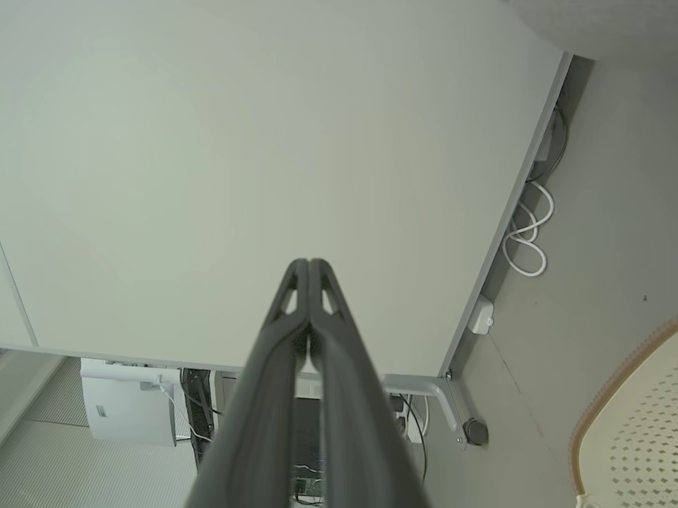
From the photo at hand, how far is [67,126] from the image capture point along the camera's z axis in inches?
24.06

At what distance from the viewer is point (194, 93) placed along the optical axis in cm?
60.7

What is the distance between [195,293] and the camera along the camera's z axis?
83.1 cm

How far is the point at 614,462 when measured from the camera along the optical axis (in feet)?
1.416

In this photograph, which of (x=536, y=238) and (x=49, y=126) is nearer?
(x=49, y=126)

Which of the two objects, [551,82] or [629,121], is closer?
[629,121]

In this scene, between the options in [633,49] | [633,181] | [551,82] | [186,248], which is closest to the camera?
[633,49]

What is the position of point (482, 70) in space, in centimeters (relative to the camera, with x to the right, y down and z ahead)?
(25.5, -32.9, 62.4)

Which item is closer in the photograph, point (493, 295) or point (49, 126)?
point (49, 126)

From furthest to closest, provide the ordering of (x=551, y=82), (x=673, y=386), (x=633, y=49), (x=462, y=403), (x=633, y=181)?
(x=462, y=403), (x=551, y=82), (x=633, y=181), (x=673, y=386), (x=633, y=49)

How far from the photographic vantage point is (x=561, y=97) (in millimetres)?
727

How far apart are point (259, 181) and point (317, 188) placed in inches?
4.74

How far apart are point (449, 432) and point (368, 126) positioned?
0.966 m

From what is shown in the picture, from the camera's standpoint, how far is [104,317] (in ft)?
2.799

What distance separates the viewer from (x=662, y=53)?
0.235m

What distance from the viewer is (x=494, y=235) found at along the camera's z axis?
2.627 ft

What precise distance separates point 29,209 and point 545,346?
113.5 centimetres

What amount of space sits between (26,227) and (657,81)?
3.987 ft

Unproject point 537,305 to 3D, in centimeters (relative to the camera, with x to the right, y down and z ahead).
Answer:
(42.2, 10.9, 75.9)

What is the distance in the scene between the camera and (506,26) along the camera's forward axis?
592mm

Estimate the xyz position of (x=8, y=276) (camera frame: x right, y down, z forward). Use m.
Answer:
(-0.819, 0.056, 0.771)

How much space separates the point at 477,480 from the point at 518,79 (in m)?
0.963

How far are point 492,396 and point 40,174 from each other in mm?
1162
